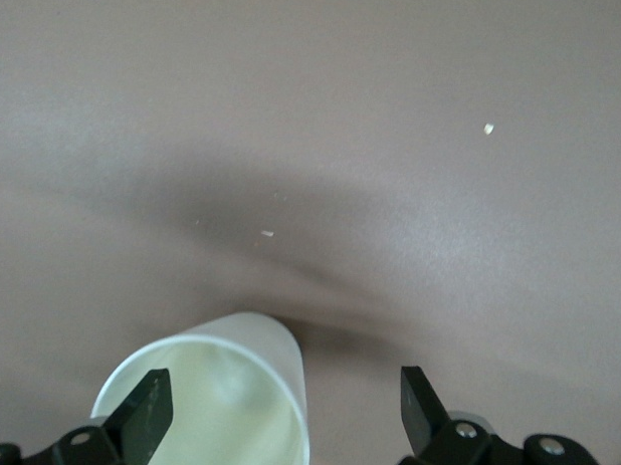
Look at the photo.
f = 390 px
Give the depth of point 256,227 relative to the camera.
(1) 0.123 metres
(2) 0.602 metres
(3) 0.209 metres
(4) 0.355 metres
(3) 0.209 metres

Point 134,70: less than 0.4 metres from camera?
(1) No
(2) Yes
(2) Yes

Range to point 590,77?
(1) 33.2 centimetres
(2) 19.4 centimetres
(2) 19.4 centimetres

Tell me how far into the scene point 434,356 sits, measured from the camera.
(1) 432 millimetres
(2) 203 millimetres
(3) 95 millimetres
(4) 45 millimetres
(2) 203 millimetres

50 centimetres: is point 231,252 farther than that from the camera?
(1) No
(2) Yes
(1) No

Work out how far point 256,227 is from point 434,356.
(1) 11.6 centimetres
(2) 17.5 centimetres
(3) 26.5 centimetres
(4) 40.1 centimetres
(1) 11.6 centimetres

